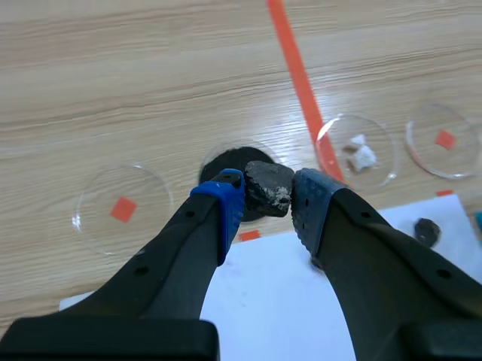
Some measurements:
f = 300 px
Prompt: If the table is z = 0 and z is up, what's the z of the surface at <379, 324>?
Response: About 7.7 inches.

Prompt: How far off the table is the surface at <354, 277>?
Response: About 7.3 inches.

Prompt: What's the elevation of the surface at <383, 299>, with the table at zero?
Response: About 7.9 inches.

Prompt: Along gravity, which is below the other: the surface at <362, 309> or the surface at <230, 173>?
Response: The surface at <230, 173>.

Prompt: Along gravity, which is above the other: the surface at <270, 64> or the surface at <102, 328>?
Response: The surface at <102, 328>.

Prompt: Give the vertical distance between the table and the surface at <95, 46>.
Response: About 0.0 inches.

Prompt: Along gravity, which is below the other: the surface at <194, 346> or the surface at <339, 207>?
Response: The surface at <339, 207>.

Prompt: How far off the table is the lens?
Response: About 11.4 inches.

